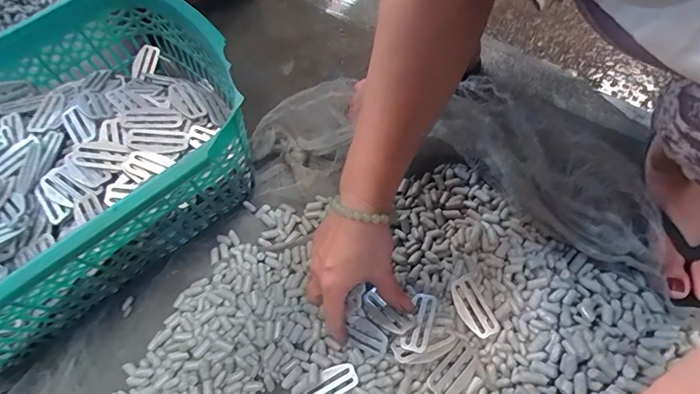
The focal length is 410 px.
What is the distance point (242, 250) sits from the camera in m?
0.474

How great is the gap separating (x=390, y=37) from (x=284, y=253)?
26.3 cm

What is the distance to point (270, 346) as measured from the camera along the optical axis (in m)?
0.416

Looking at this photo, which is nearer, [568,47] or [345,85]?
[345,85]

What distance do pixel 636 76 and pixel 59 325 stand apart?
92.2 centimetres

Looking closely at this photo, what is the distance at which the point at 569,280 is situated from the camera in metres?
0.399

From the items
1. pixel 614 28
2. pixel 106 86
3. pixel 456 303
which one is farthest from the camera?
pixel 106 86

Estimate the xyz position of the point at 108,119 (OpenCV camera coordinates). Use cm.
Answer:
(-25.1, -8.1, 42.7)

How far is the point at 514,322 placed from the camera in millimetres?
393

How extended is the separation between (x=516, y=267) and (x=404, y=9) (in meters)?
0.268

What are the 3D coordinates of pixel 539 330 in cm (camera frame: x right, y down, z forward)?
(17.4, 12.2, 37.8)

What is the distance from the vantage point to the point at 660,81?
2.311 ft

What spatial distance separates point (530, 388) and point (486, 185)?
0.220 metres

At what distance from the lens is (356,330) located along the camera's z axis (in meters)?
0.404

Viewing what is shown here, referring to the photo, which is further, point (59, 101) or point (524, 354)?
point (59, 101)

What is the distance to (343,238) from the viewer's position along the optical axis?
0.351 m

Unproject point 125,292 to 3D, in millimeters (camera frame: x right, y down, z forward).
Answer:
(-252, 107, 460)

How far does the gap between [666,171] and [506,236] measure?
0.176 meters

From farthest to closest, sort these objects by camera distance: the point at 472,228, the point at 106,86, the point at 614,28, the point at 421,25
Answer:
1. the point at 106,86
2. the point at 472,228
3. the point at 421,25
4. the point at 614,28

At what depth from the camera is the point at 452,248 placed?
1.481 ft

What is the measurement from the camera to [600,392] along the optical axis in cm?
33.4

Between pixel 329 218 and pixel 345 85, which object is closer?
pixel 329 218

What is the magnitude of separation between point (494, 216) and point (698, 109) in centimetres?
25.5
